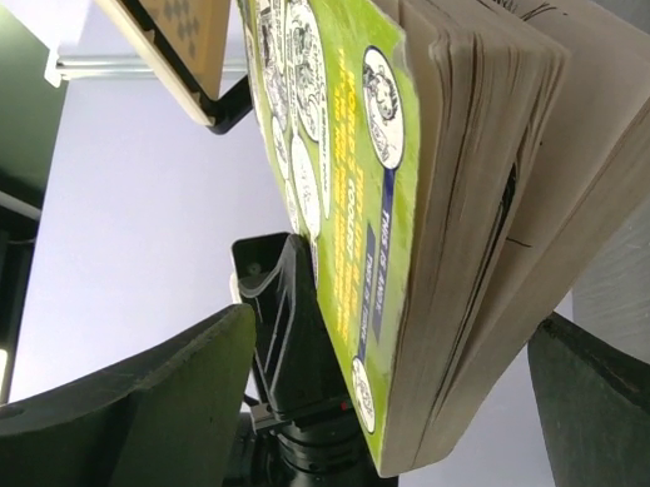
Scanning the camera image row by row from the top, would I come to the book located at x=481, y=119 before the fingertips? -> yes
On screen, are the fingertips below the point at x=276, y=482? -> no
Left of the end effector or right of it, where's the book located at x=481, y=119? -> right
